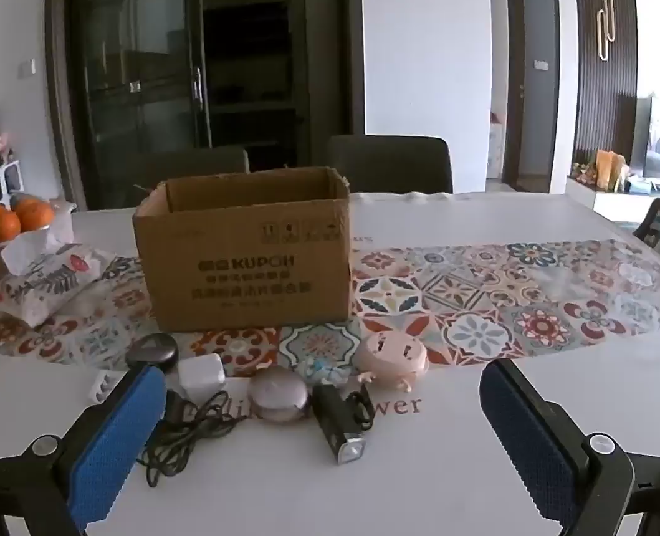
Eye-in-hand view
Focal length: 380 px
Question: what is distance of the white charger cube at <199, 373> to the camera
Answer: 337 mm.

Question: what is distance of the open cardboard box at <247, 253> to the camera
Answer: 391 mm.

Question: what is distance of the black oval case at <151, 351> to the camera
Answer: 363 mm.

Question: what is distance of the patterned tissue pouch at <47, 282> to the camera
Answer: 446 mm.

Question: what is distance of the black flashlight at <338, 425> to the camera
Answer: 287 mm.

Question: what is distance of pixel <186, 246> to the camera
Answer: 377 mm.

